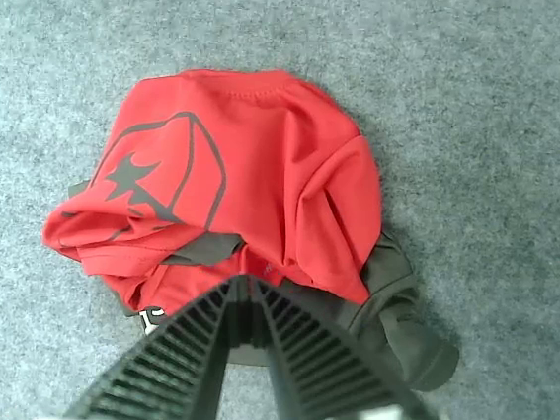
> i need the depth for the spot at (x=147, y=175)
Measure in cm.
23.2
> Find the distance between the spot at (x=319, y=189) and the camera. Measure in cm.
24.6
> The spot at (x=319, y=189) is how far from the spot at (x=330, y=176)? Measure in cm.
1.1
> depth of the spot at (x=160, y=131)
Measure in cm.
25.7
> 30 cm: is the spot at (x=330, y=176) farther than that from the camera? Write 1 for yes and 0 for no.
0
> Work out how far the spot at (x=386, y=301) is from the camera's viewpoint. Measure in cm.
26.3
